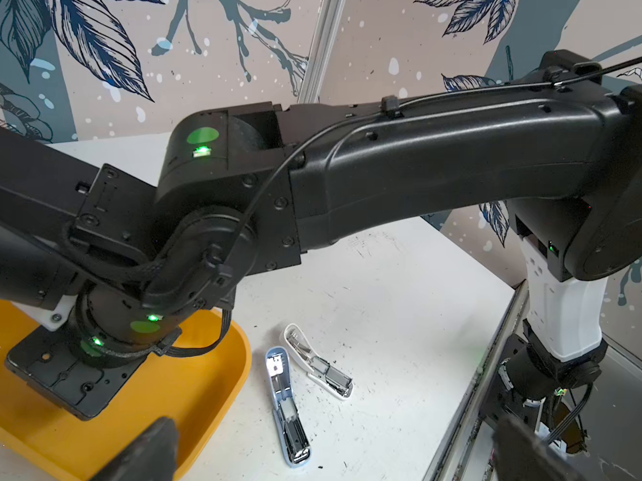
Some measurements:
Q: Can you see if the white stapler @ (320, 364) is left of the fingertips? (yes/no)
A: yes
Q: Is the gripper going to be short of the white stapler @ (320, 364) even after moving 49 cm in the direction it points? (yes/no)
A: no
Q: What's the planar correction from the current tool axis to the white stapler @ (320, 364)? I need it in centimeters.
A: left: 1.3 cm and down: 21.3 cm
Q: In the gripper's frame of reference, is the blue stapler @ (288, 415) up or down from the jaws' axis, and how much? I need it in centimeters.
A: down: 21.5 cm
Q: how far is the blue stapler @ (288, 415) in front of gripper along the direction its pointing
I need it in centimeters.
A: 17.1 cm
